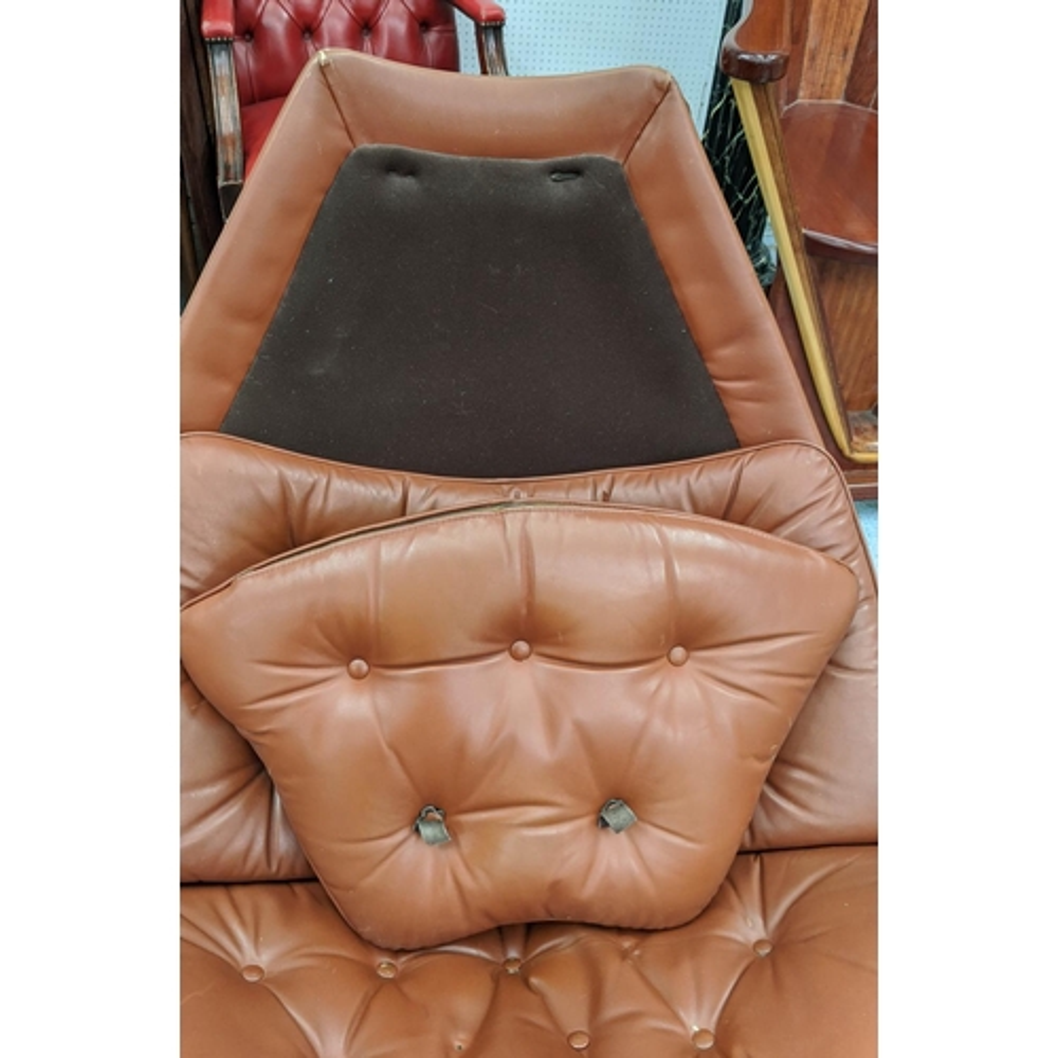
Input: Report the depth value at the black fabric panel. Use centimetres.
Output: 130 centimeters
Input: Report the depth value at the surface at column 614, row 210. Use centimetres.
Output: 128 centimeters
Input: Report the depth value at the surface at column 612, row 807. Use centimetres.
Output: 123 centimeters
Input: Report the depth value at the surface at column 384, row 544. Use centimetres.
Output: 118 centimeters
